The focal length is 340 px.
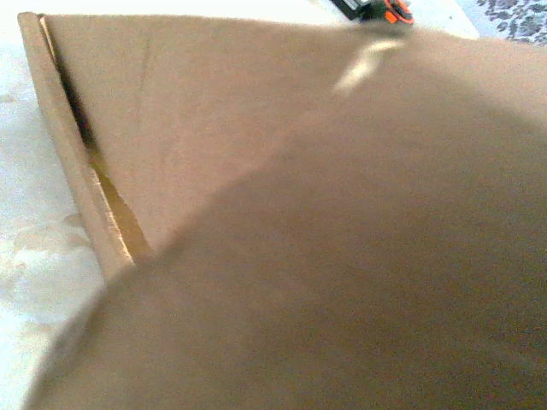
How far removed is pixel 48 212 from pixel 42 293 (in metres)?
0.035

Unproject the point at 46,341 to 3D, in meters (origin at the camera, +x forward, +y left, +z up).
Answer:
(0.124, 0.082, -0.050)

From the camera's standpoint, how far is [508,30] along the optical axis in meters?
0.554

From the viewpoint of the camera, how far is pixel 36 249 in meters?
0.135

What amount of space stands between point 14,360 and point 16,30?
0.540ft

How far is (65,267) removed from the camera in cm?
13.7

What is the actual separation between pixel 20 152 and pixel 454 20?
0.541m

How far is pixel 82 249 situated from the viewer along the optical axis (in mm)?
143

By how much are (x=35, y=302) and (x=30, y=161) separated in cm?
6.4

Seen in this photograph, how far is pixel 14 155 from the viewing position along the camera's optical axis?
0.147 meters

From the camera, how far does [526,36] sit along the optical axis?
538 mm

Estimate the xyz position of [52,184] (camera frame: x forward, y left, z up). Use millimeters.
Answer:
(149, 97, 10)

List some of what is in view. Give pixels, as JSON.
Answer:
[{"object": "box", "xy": [223, 128]}]

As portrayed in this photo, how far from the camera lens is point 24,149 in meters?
0.150

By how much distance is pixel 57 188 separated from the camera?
0.492ft
